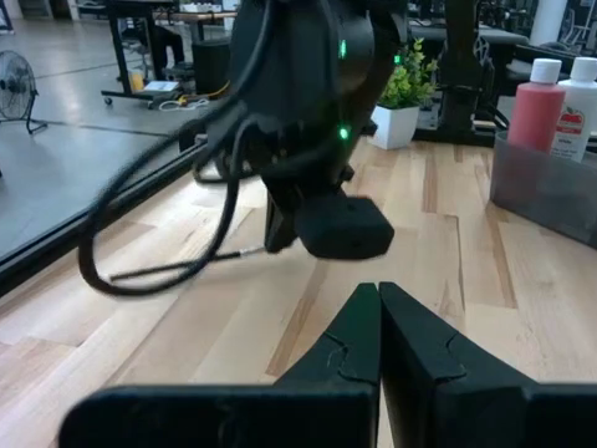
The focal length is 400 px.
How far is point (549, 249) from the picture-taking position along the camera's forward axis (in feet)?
1.267

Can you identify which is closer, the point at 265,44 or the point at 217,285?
the point at 265,44

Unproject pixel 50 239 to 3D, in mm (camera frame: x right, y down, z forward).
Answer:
(-227, 14, 393)

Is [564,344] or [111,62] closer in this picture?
[564,344]

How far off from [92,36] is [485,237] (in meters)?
6.475

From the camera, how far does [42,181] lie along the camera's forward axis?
8.986 feet

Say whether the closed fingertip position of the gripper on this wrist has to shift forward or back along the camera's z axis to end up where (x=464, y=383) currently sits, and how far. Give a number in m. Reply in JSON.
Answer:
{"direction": "back", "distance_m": 0.053}

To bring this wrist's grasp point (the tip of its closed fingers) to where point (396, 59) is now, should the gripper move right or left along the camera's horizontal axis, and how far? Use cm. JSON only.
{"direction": "right", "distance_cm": 4.6}

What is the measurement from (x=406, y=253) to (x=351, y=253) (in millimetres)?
138

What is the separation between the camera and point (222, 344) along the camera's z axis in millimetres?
293

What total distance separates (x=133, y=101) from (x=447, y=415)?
4772 millimetres

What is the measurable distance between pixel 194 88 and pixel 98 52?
2272 millimetres

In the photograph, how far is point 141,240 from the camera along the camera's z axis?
0.417 m

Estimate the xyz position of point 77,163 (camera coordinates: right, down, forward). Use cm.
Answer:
(-153.8, -42.3, 299.0)

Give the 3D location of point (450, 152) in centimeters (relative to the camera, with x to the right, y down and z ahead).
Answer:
(25.4, -11.9, 64.8)

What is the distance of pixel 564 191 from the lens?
15.50 inches

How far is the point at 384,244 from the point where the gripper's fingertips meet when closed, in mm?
173

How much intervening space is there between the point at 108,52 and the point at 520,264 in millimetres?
6180

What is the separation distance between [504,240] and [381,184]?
181mm

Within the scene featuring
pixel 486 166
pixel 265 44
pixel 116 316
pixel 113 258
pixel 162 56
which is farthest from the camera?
pixel 162 56

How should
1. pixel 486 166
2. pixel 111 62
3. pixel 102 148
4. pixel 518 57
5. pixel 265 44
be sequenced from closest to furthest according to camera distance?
pixel 265 44 < pixel 486 166 < pixel 518 57 < pixel 102 148 < pixel 111 62

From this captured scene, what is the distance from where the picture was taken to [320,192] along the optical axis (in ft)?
1.001

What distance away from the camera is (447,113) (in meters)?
0.670

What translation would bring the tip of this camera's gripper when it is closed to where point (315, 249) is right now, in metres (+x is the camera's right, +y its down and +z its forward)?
(-0.010, -0.004, 0.152)

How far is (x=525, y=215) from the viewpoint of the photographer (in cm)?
44.3

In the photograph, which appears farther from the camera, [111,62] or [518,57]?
[111,62]

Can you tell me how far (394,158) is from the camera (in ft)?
2.030
